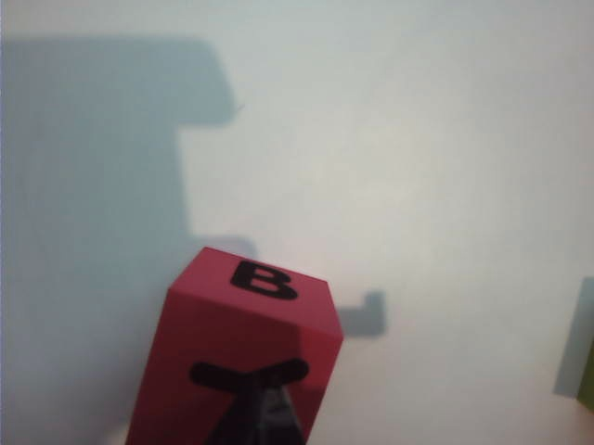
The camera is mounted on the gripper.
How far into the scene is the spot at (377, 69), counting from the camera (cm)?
15.5

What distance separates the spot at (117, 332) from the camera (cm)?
16.7

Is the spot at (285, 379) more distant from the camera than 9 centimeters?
yes

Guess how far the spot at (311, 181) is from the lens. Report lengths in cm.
16.0

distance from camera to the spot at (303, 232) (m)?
0.163

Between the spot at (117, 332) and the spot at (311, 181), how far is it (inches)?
3.8

